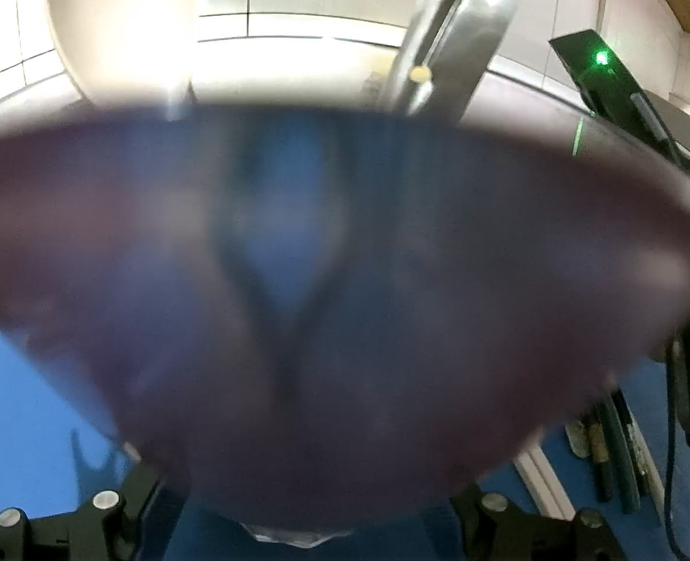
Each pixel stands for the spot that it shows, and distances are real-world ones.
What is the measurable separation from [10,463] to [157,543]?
0.106m

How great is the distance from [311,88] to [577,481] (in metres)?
0.362

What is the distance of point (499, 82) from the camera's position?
38.2 cm

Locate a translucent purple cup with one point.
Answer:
(313,310)

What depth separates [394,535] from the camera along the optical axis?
102 mm

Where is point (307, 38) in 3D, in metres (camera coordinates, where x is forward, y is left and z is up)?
(0.277, 0.026, 0.227)

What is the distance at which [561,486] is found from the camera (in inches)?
4.54

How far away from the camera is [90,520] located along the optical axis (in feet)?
0.157

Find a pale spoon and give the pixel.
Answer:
[120,17]

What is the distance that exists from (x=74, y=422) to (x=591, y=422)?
252mm

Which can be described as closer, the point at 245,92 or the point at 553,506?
the point at 553,506

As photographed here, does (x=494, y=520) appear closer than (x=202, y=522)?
Yes

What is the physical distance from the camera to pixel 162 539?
0.061 metres

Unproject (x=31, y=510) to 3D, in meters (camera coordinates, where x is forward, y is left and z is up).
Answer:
(0.077, 0.122, -0.086)

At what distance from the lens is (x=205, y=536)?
9.2 cm

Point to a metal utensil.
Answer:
(465, 17)

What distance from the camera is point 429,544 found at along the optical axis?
10.0 centimetres

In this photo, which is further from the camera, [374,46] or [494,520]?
[374,46]

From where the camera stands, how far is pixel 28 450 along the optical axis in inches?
3.75

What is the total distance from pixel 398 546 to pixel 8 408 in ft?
0.609
